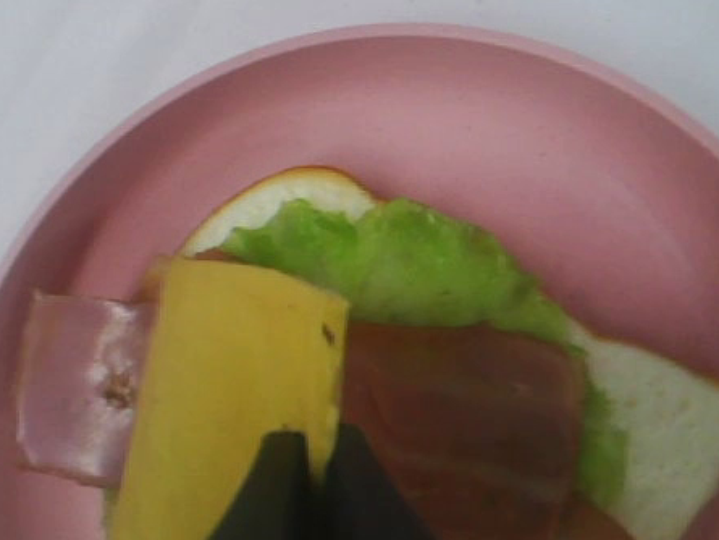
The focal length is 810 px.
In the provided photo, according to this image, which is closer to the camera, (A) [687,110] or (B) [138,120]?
(B) [138,120]

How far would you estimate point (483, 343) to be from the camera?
0.175 meters

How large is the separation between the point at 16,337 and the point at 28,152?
6.7 cm

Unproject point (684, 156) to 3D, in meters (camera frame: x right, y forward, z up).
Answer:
(0.071, 0.185, 0.025)

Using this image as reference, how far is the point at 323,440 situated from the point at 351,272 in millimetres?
78

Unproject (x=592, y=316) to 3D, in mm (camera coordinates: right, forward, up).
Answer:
(55, 196, -11)

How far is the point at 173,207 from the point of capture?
0.203 metres

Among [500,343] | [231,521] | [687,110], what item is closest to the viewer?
[231,521]

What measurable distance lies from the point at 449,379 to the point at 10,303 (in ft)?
0.340

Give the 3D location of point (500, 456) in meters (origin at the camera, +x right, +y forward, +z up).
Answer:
(0.029, 0.169, -0.038)

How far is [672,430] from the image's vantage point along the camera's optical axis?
0.175 meters

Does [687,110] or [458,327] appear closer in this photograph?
[458,327]

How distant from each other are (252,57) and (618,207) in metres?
0.093

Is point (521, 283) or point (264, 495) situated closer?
point (264, 495)

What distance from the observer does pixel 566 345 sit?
178mm

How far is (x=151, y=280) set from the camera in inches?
7.27

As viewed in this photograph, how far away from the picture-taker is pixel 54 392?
183mm

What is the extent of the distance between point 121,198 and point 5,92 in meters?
0.062

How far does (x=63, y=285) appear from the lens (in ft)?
0.649

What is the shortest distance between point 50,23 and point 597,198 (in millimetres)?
160

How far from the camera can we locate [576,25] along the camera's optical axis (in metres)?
0.218

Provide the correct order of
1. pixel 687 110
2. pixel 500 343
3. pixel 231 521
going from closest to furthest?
pixel 231 521 < pixel 500 343 < pixel 687 110

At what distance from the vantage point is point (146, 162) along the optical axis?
0.659 ft
